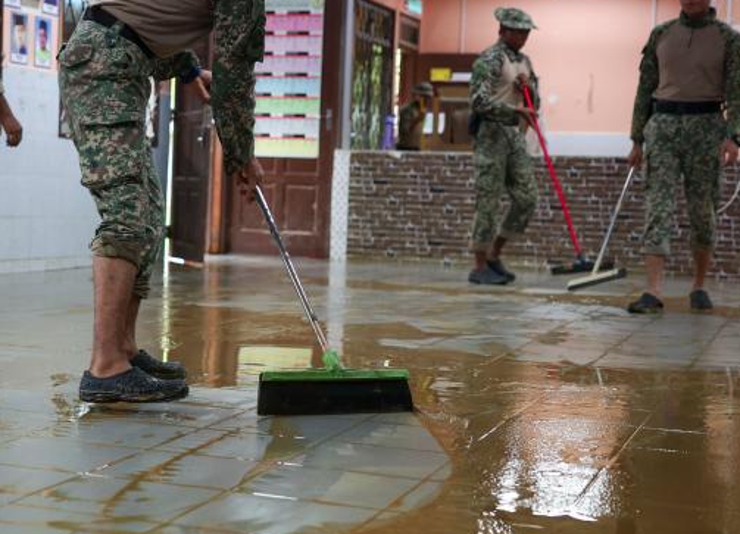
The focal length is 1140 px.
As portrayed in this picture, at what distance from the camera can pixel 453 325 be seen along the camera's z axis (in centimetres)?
500

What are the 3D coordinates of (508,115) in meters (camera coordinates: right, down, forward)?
(0.83, -0.91, 6.83)

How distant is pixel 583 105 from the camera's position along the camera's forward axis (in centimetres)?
1285

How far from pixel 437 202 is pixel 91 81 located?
6.27m

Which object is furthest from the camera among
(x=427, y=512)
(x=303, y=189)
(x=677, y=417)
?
(x=303, y=189)

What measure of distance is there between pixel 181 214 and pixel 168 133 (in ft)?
3.57

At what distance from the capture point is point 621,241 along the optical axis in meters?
8.64

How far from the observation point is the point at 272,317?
204 inches

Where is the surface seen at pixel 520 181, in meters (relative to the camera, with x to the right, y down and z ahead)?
(0.92, -0.52, 6.96)

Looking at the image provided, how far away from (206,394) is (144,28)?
1049mm

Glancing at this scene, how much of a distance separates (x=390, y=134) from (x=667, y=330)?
5.94 metres

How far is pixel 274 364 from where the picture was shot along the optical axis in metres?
3.91

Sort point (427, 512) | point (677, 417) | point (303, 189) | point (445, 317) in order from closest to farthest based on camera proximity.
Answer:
point (427, 512)
point (677, 417)
point (445, 317)
point (303, 189)

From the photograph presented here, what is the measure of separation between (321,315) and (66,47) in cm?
242

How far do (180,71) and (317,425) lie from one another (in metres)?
1.20

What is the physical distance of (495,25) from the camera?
13.0m

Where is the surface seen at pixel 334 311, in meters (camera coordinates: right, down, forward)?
(-0.17, 0.21, 5.55)

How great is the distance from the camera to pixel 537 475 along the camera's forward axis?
2493mm

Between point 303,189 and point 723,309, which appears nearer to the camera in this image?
point 723,309

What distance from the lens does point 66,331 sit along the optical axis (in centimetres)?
459

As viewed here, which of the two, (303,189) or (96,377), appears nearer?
(96,377)

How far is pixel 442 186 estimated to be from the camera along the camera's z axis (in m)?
9.18

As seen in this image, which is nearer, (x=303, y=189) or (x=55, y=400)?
(x=55, y=400)
